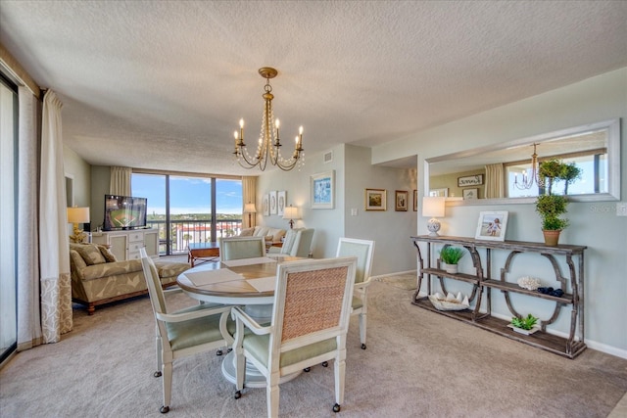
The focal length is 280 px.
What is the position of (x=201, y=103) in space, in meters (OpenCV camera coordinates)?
(-1.17, -1.10, 2.90)

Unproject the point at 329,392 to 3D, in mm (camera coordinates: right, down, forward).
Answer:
(105, 1193, 1809)

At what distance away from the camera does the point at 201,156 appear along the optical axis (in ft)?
18.3

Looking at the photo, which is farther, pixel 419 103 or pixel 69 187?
pixel 69 187

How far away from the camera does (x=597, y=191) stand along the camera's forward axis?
2.36 metres

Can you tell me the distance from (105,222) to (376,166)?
5.83m

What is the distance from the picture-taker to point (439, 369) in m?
2.07

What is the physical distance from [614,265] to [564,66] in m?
1.67

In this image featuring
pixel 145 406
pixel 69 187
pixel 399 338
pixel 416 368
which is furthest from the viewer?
pixel 69 187

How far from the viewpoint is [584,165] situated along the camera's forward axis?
96.4 inches

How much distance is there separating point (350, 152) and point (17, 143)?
391cm

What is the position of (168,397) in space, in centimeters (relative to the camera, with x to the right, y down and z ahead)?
(-85, 111, 164)

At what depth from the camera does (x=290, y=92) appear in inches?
104

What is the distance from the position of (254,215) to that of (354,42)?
7.09 m

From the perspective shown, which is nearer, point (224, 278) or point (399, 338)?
point (224, 278)

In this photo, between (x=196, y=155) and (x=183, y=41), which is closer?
(x=183, y=41)

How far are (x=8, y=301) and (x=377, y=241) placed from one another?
4486 millimetres

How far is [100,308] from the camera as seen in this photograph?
134 inches

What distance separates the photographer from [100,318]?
10.1ft

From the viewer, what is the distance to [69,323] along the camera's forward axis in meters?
2.70

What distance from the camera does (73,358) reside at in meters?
2.22

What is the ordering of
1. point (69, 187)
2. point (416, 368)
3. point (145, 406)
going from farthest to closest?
point (69, 187), point (416, 368), point (145, 406)

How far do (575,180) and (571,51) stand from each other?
1131 millimetres
